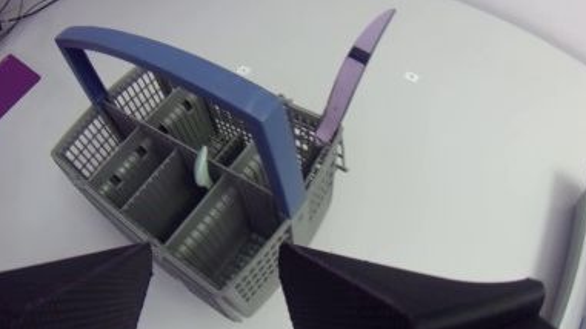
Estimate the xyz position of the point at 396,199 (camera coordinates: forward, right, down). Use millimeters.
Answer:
(354, 108, 36)

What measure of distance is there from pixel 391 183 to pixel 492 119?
18.1 centimetres

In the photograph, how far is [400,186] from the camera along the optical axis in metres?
0.361

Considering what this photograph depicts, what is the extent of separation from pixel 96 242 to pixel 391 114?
0.379 m

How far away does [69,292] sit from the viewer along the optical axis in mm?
56

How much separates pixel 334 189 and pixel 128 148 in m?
0.208

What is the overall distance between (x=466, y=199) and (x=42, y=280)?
378mm

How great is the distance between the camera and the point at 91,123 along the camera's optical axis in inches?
11.71

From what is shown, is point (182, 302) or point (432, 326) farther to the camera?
point (182, 302)

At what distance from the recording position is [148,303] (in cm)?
30.3

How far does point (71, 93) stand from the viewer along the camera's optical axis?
19.59 inches

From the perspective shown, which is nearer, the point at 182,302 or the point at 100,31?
the point at 100,31

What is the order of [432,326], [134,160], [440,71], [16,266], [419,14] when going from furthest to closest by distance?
[419,14], [440,71], [16,266], [134,160], [432,326]

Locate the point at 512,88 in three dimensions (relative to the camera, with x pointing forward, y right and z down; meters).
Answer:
(0.430, 0.328, -0.105)

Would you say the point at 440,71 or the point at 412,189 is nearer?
the point at 412,189

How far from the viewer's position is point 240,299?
0.224 m

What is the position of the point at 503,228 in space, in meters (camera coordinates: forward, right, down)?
(0.324, 0.231, 0.067)

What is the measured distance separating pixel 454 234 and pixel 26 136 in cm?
62.1

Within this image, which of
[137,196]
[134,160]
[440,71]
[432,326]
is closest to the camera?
[432,326]

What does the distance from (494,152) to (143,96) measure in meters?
0.413

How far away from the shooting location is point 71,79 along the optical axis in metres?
0.520

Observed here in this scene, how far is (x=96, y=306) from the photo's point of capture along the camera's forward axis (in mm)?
67

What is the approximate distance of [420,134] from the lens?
397 millimetres
